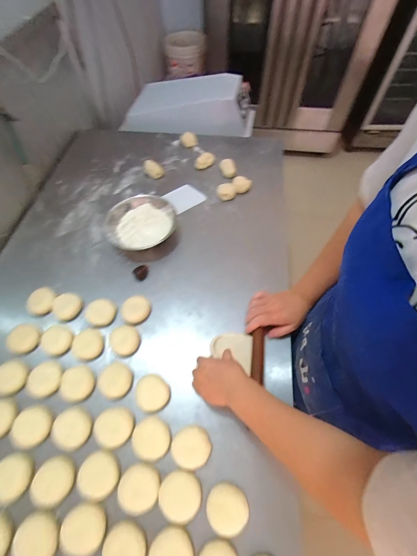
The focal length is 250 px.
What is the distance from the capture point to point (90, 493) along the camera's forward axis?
42.7 cm

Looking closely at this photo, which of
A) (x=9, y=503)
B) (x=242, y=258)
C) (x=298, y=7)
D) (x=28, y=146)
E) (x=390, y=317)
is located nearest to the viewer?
(x=390, y=317)

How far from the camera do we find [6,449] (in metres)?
0.499

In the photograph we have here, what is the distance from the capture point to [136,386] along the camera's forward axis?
0.515 m

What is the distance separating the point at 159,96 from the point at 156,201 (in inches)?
24.44

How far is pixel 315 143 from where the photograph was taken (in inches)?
77.32

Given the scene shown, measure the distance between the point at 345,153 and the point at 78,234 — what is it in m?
2.045

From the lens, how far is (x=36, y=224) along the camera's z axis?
0.763 meters

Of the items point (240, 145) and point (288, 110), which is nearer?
point (240, 145)

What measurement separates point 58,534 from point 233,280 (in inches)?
22.99

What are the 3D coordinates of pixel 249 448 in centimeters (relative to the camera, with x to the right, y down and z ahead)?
(7.7, 31.9, 47.6)

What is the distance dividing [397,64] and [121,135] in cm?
182.3

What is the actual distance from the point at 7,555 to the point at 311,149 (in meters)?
2.426

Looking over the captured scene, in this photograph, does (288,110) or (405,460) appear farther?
(288,110)

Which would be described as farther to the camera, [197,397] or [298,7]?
[298,7]

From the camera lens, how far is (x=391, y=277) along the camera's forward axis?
0.219 metres

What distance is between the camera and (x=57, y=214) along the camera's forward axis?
797mm

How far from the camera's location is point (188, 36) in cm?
170.1

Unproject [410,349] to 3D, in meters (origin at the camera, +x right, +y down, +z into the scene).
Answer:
(0.155, 0.055, 0.195)

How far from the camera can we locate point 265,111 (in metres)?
1.808

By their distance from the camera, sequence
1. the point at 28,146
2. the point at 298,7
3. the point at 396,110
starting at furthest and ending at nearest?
the point at 396,110, the point at 298,7, the point at 28,146

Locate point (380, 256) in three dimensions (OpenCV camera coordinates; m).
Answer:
(0.159, -0.020, 0.235)

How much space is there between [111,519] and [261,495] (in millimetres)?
251
